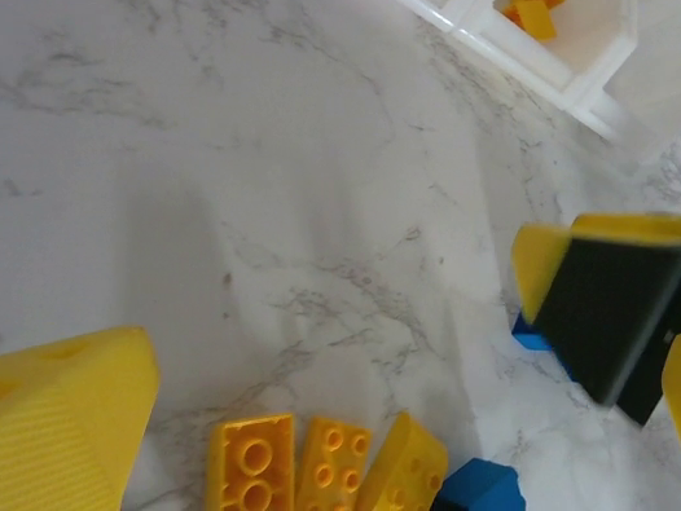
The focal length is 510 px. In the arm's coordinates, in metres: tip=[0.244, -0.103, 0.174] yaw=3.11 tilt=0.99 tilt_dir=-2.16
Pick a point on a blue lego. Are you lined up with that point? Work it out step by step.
Blue lego: pixel (482, 485)
Going straight down, the gripper lands at: (174, 341)
Error right in the picture ~ 0.160 m
Error up in the picture ~ -0.073 m
Picture right, in the arm's axes = (cos(yaw), sin(yaw)) = (cos(3.11), sin(3.11)) = (-1.000, 0.032)
Picture up, in the arm's axes = (-sin(yaw), cos(yaw)) = (-0.032, -1.000)
Move = error right * picture right + error up * picture up = 0.160 * (-1.000, 0.032) + (-0.073) * (-0.032, -1.000) = (-0.158, 0.078) m
Goal = tip + move = (0.244, -0.103) + (-0.158, 0.078) = (0.086, -0.025) m
Distance to move = sqrt((-0.158)**2 + 0.078**2) = 0.176 m
Lined up (within 0.02 m)? 0.176 >= 0.02, so no
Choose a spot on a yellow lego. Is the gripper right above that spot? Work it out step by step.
Yellow lego: pixel (404, 478)
Going straight down, the gripper lands at: (174, 341)
Error right in the picture ~ 0.111 m
Error up in the picture ~ -0.065 m
Picture right, in the arm's axes = (cos(yaw), sin(yaw)) = (cos(3.11), sin(3.11)) = (-1.000, 0.032)
Picture up, in the arm's axes = (-sin(yaw), cos(yaw)) = (-0.032, -1.000)
Move = error right * picture right + error up * picture up = 0.111 * (-1.000, 0.032) + (-0.065) * (-0.032, -1.000) = (-0.109, 0.069) m
Goal = tip + move = (0.244, -0.103) + (-0.109, 0.069) = (0.135, -0.034) m
Distance to move = sqrt((-0.109)**2 + 0.069**2) = 0.129 m
Lined up (within 0.02 m)? 0.129 >= 0.02, so no
